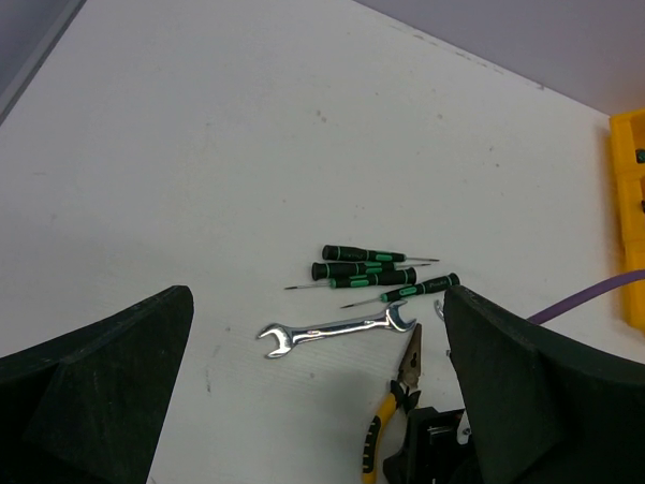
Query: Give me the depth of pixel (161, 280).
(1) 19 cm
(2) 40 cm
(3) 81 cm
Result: 2
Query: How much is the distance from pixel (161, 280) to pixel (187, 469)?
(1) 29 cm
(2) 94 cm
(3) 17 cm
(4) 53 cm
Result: 3
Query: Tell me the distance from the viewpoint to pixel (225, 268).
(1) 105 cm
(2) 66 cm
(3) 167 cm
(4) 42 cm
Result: 4
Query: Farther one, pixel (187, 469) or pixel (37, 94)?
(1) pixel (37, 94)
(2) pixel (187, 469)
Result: 1
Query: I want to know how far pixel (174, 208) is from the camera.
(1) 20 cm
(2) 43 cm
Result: 2
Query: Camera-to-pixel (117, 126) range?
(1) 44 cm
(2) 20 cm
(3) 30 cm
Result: 1
